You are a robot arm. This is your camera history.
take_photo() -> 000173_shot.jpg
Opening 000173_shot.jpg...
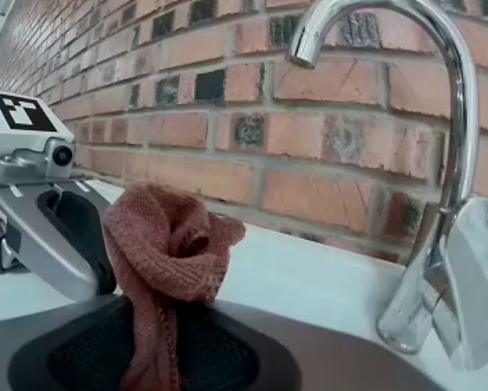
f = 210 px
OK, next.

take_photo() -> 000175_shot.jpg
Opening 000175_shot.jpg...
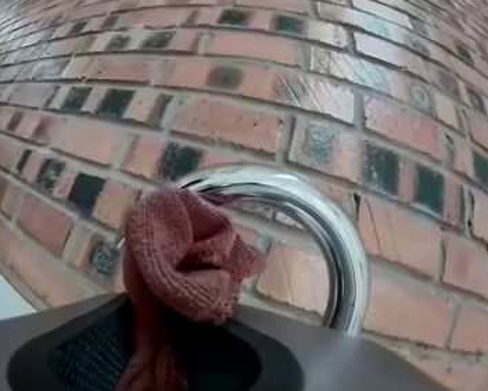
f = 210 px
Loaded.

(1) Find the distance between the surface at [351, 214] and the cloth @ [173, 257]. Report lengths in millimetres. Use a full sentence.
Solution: The real-world distance between the surface at [351, 214] and the cloth @ [173, 257] is approximately 183mm.
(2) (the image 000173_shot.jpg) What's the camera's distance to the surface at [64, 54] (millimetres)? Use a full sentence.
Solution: Seen from the camera, the surface at [64, 54] lies at a depth of 381mm.
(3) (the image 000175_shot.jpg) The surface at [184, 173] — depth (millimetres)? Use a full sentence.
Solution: From the lens, the surface at [184, 173] is about 203mm away.
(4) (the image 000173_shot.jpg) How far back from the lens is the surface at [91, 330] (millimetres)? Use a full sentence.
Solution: From where the picture was taken, the surface at [91, 330] is about 53mm away.
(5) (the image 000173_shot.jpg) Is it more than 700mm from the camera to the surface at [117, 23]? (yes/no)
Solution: no
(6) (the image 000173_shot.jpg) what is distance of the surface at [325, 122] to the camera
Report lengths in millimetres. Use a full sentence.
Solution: Along the camera's viewing axis, the surface at [325, 122] is 224mm out.
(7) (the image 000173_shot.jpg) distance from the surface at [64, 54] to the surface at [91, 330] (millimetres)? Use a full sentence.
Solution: The surface at [64, 54] and the surface at [91, 330] are 721mm apart.
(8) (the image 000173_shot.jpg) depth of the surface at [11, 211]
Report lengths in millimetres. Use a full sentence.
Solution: The surface at [11, 211] appears at a camera distance of 68mm.
